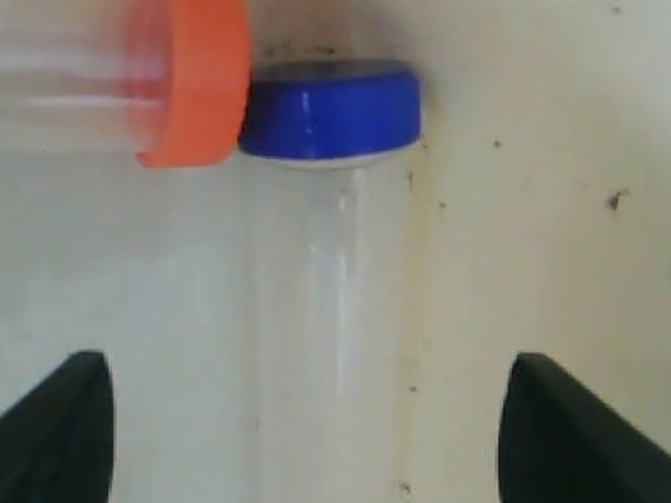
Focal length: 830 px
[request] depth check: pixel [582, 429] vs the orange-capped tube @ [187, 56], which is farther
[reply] The orange-capped tube @ [187, 56]
